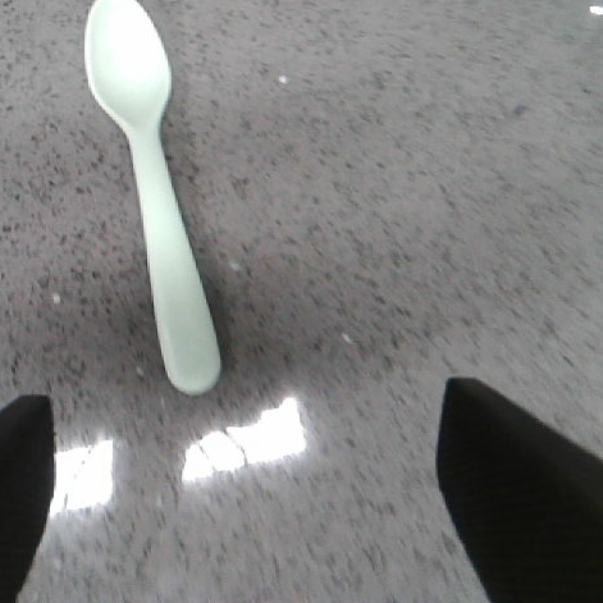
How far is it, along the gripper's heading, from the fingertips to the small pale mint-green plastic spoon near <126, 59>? 16.7 centimetres
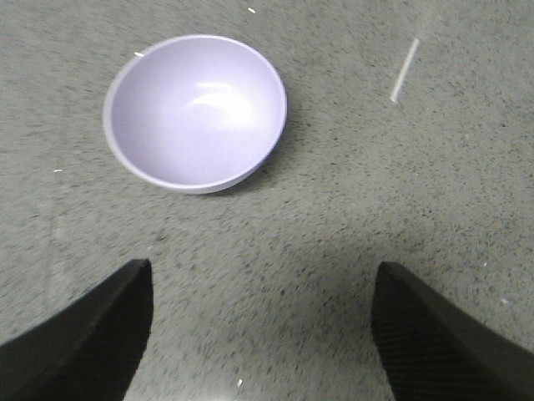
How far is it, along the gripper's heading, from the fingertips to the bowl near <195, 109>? 26.0 centimetres
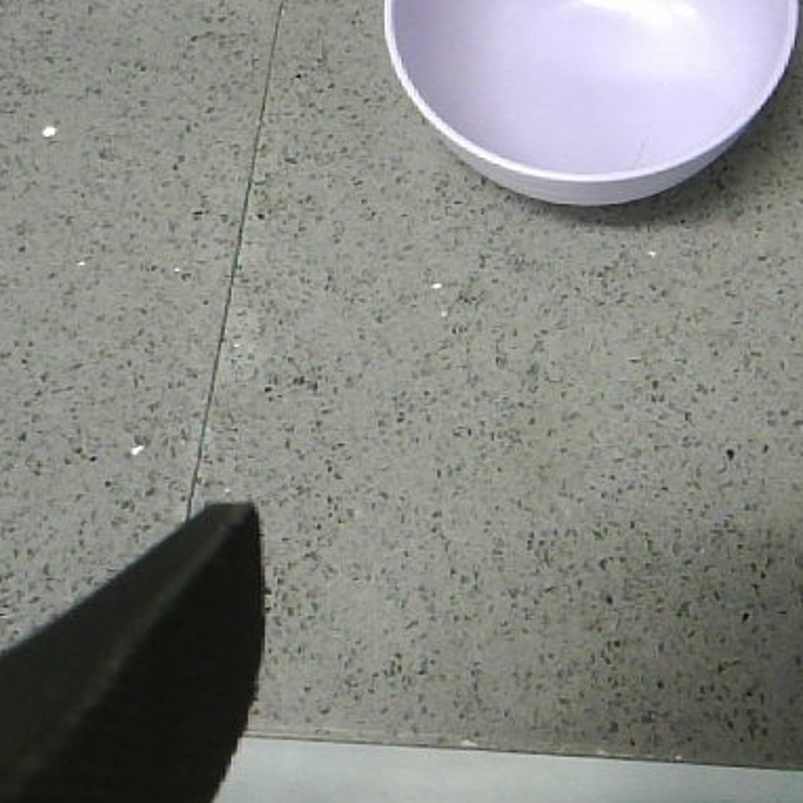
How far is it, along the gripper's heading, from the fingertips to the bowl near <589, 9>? 30.4 centimetres
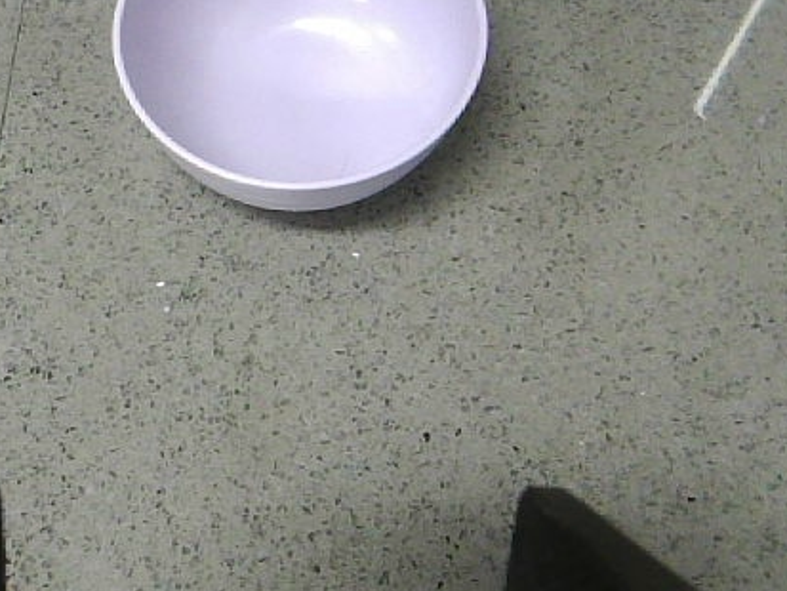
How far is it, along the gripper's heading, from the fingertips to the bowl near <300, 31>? 30.4 centimetres
